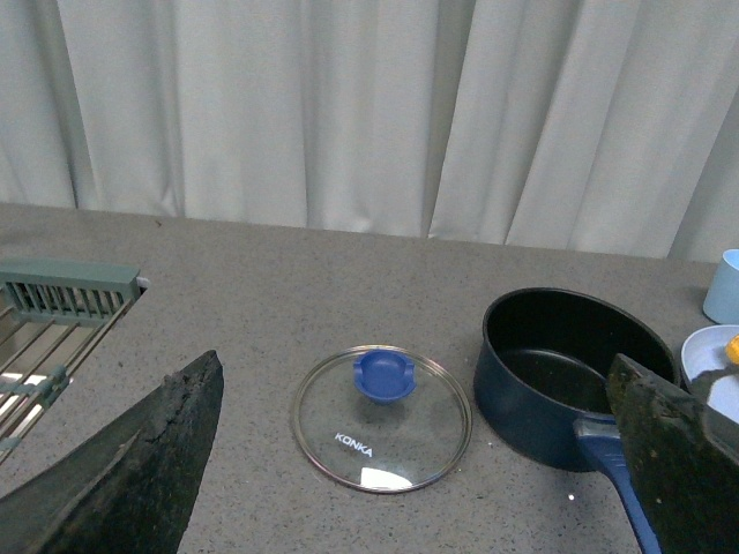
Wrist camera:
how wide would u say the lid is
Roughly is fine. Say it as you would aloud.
Seven inches

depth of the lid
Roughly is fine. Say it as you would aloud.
Seventeen inches

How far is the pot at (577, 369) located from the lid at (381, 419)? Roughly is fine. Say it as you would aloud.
Nine inches

